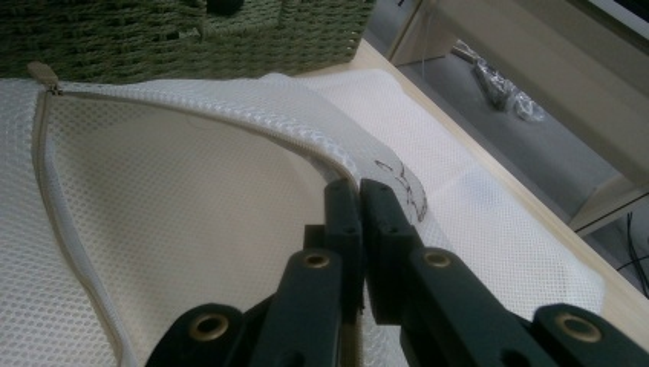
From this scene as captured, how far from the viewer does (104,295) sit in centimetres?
20.5

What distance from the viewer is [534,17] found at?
122.2 cm

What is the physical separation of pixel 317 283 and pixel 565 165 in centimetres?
213.4

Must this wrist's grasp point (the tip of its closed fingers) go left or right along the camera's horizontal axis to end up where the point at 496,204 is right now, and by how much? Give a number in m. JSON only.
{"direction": "right", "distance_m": 0.189}

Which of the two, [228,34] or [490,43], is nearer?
[228,34]

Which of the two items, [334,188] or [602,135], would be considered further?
[602,135]

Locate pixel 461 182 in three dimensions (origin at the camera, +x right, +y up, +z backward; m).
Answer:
(0.160, 0.000, -0.385)

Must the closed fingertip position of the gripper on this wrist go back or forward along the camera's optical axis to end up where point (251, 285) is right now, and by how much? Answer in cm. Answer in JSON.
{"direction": "forward", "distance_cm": 12.8}

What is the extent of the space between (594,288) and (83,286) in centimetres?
45.2

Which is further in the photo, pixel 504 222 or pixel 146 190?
pixel 504 222

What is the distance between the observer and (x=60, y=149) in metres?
0.23

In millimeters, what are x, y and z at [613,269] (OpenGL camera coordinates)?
(335, -101, -383)

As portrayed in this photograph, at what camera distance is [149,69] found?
285mm

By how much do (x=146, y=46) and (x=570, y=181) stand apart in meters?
2.01

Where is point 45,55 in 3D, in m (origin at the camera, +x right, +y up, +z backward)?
(-0.199, 0.091, -0.236)

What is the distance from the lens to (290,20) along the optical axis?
1.124 ft

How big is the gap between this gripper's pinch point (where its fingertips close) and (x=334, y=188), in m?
0.008

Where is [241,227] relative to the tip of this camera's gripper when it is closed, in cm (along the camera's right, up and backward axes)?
(-7.4, -2.8, -15.2)

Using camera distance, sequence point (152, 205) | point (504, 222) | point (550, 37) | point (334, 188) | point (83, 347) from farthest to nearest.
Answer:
1. point (550, 37)
2. point (504, 222)
3. point (152, 205)
4. point (83, 347)
5. point (334, 188)

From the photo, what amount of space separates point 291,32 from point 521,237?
0.33 metres

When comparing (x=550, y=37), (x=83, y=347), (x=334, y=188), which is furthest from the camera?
(x=550, y=37)

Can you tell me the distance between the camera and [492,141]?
1684mm

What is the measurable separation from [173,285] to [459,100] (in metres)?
1.88

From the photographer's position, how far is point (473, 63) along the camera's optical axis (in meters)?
2.01

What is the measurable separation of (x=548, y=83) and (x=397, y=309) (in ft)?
5.02

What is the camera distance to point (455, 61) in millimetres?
2058

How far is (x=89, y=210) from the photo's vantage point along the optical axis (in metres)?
0.23
